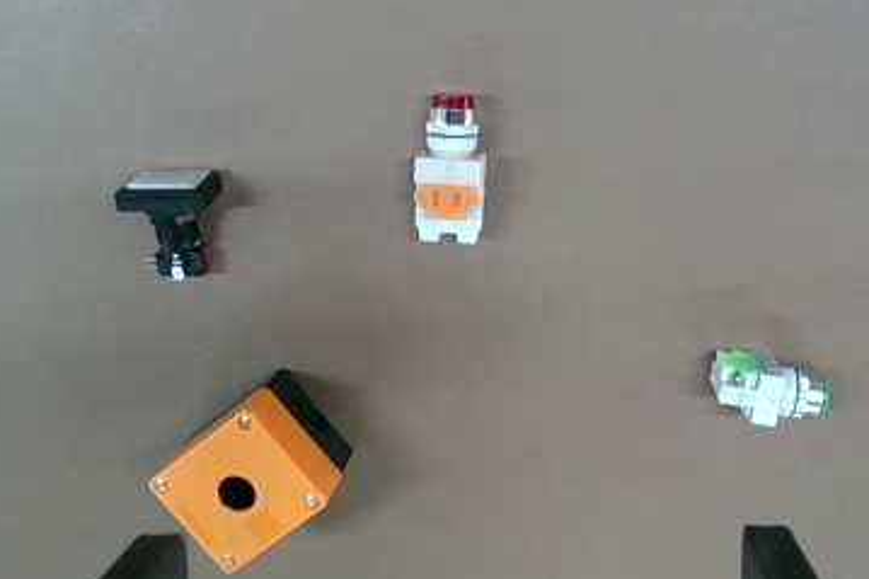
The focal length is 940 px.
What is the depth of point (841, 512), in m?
0.575
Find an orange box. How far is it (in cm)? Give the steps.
Pixel: (262, 471)
Edges: (213, 422), (298, 524)
Apparent size = √((298 - 213)² + (524 - 422)²) = 133 px
True size ≈ 7.4 cm
Distance from the camera = focal length · true size / apparent size = 940 · 7.4 / 133 = 52.3 cm
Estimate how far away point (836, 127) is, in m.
0.527
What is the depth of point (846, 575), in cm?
58.4
